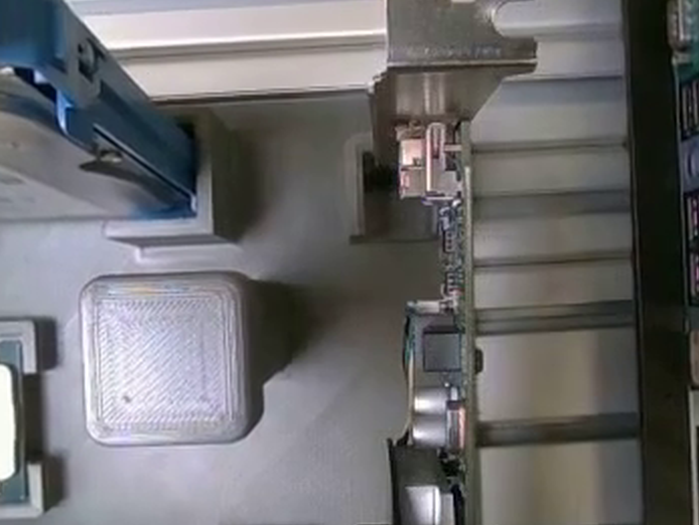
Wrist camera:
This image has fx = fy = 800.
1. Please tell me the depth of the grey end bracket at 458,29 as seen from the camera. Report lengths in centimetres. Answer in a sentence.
The camera is separated from the grey end bracket at 458,29 by 13.9 cm.
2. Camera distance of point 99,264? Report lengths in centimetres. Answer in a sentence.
The estimated depth of point 99,264 from the camera is 27.3 cm.
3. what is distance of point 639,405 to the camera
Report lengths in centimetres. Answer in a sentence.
From where the picture was taken, point 639,405 is about 25.8 cm away.
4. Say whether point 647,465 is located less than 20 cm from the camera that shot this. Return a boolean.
false
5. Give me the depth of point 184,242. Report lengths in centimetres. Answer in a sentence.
Seen from the camera, point 184,242 lies at a depth of 25.9 cm.
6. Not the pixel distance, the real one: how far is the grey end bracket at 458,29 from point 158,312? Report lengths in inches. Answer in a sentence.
distance from the grey end bracket at 458,29 to point 158,312 is roughly 2.8 in
